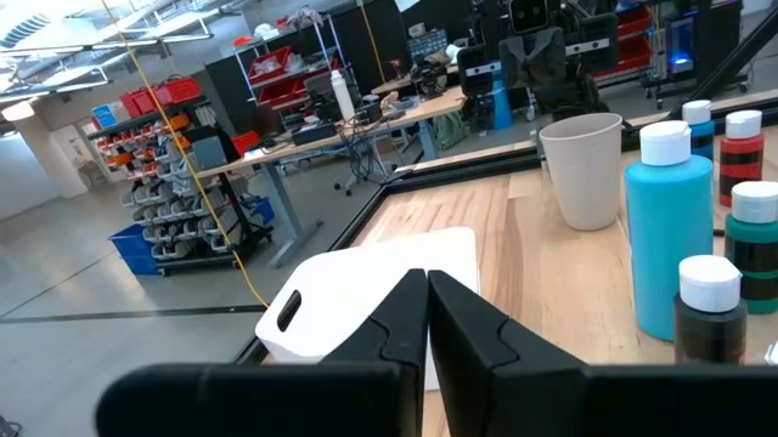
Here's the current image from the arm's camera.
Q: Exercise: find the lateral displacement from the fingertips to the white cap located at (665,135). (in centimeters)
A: 15.8 centimetres right
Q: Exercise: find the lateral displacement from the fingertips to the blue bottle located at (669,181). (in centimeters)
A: 16.2 centimetres right
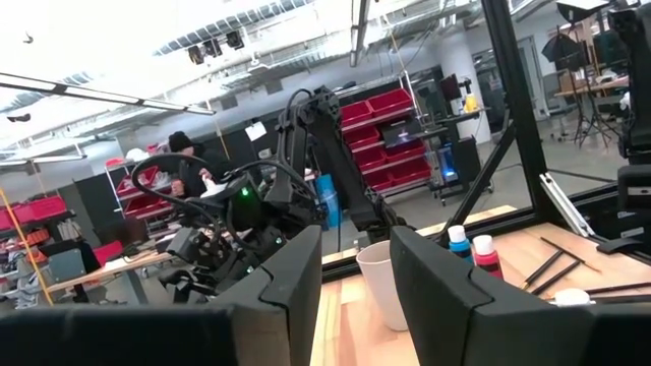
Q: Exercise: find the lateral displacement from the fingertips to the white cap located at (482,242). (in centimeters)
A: 22.1 centimetres right
